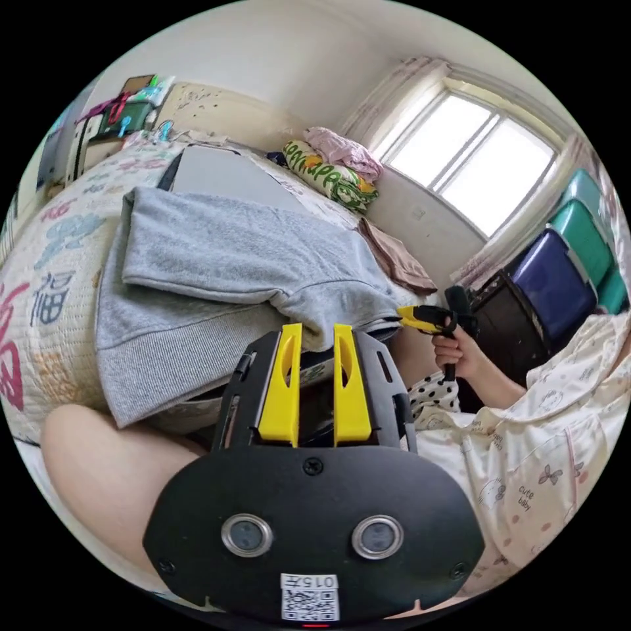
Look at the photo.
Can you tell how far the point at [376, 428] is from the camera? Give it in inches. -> It's about 2.4 inches away.
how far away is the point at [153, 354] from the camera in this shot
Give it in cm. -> It's roughly 14.2 centimeters from the lens.
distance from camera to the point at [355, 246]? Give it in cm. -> 55.6 centimeters.
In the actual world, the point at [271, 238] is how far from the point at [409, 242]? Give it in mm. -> I'd say 1744 millimeters.
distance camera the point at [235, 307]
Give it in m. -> Somewhere near 0.227 meters.
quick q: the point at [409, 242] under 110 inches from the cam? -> yes
